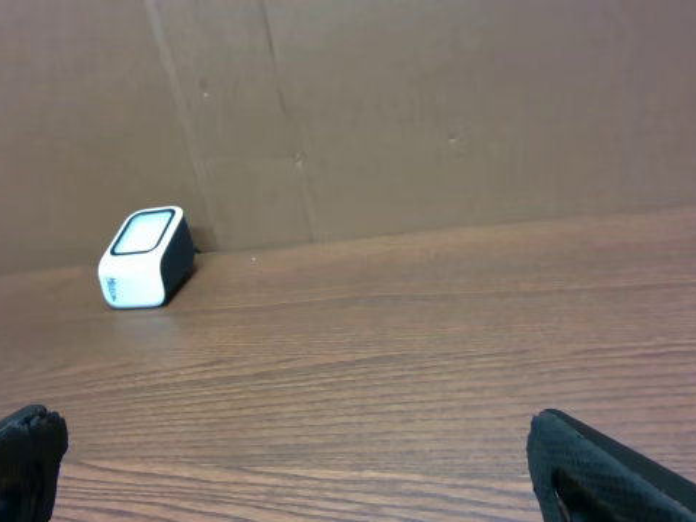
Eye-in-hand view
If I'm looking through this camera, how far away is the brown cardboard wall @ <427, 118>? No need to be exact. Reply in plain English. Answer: Its depth is about 57 cm.
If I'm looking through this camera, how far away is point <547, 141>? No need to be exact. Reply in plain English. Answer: Its depth is about 56 cm.
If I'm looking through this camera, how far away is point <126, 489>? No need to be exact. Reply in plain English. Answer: Its depth is about 32 cm.
